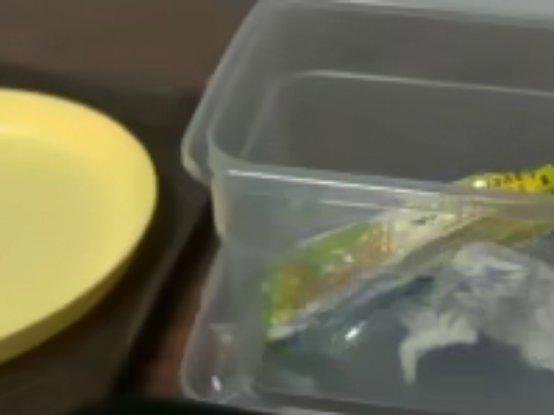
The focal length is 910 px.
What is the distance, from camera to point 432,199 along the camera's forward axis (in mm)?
260

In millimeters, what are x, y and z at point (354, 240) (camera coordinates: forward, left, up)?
(284, -25, -10)

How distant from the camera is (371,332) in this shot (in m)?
0.311

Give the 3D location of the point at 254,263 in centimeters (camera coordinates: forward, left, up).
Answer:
(30.0, 0.6, -1.8)

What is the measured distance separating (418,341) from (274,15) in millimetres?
131

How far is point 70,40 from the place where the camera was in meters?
0.554

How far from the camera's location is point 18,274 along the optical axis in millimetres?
370

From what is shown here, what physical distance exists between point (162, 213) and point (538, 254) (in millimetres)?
183

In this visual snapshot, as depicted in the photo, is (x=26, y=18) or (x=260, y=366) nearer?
(x=260, y=366)

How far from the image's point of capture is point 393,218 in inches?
10.67

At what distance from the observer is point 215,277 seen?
36.6 centimetres

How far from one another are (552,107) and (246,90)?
0.130 meters

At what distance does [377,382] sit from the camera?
12.37 inches

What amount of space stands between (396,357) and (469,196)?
7.8 centimetres

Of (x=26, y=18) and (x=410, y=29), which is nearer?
(x=410, y=29)

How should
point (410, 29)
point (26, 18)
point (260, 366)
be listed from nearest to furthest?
point (260, 366), point (410, 29), point (26, 18)

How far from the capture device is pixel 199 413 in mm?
266

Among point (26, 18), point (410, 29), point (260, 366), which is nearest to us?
point (260, 366)

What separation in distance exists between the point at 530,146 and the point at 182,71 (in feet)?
0.740

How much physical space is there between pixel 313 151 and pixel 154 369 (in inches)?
4.32

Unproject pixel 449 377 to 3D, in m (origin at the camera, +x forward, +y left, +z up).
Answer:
(0.309, -0.060, -0.058)

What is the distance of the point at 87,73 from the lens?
0.515 m
